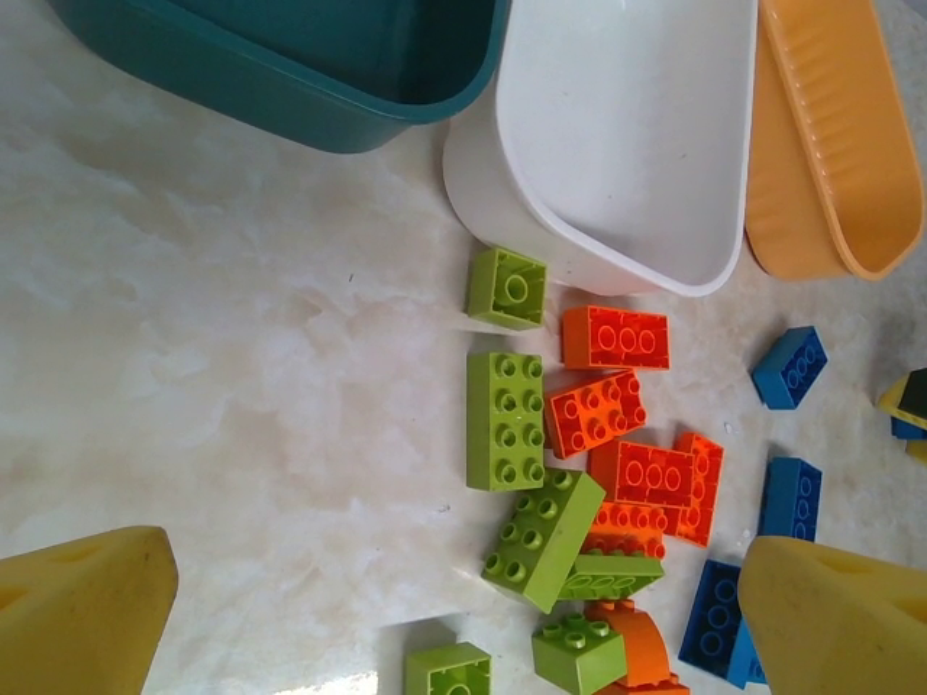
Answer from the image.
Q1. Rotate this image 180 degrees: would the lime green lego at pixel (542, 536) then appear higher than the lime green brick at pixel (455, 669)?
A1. No

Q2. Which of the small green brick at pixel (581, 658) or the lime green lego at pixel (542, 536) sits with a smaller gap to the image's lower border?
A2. The small green brick

